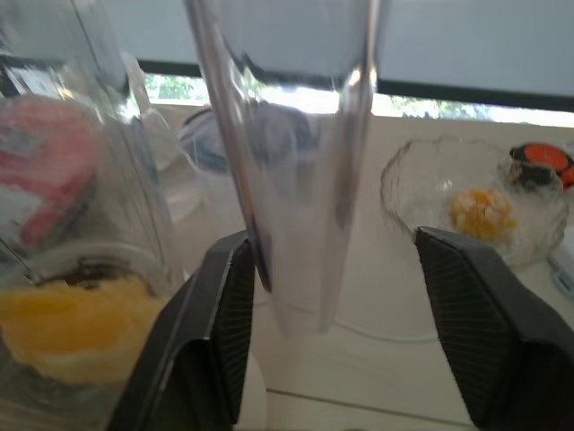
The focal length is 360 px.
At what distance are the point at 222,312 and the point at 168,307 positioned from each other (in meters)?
0.011

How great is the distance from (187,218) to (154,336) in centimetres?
30.8

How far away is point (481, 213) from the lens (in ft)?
1.184

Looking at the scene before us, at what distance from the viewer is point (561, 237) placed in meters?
0.332

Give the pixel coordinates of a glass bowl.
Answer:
(480, 212)

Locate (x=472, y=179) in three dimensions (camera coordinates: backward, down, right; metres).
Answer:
(-0.399, -0.041, 0.214)

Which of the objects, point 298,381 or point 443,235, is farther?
point 298,381

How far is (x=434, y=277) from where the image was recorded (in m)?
0.089

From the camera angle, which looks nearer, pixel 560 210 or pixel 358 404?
pixel 358 404

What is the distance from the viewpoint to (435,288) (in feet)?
0.290

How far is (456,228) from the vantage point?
35.3cm

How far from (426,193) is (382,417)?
0.238 meters

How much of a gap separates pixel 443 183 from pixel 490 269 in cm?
36.4

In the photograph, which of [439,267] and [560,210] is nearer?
[439,267]

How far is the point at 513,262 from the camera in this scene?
32.1 cm

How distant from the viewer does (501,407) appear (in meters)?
0.065

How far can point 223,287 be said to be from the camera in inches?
2.66

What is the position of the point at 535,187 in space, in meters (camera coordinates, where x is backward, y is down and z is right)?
(-0.384, -0.031, 0.276)
